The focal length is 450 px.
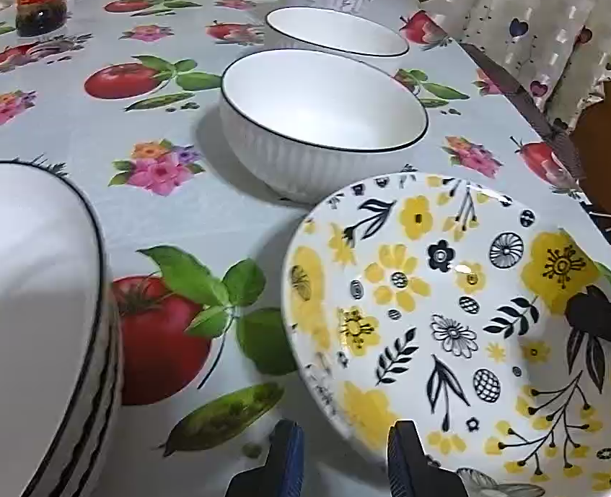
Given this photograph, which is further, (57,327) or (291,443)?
(57,327)

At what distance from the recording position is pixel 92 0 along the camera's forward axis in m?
0.509

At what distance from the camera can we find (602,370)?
0.170 metres

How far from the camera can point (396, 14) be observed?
1.779 feet

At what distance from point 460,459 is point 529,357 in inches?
2.80

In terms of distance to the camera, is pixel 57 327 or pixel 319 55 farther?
pixel 319 55

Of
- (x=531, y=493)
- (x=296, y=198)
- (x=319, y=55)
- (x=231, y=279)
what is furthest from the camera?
(x=319, y=55)

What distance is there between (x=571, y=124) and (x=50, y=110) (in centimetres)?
102.0

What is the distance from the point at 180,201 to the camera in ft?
0.820

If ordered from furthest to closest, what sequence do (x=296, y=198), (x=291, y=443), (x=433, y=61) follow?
(x=433, y=61)
(x=296, y=198)
(x=291, y=443)

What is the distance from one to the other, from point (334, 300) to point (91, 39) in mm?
409

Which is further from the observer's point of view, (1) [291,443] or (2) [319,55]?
(2) [319,55]

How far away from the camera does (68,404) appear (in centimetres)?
9.7

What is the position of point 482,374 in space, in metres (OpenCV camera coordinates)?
(0.085, 0.059, 0.194)

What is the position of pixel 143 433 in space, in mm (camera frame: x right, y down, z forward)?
(-66, 71, 157)

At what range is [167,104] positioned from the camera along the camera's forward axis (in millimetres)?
322

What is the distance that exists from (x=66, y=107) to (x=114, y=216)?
14.4cm

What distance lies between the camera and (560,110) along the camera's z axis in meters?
0.889

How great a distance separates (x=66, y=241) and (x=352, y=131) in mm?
199

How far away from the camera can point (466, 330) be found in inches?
8.26

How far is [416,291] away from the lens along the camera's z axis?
0.718 ft

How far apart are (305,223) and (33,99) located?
0.289 meters

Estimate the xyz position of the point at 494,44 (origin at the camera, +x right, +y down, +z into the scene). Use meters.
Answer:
(0.397, -0.466, 0.843)
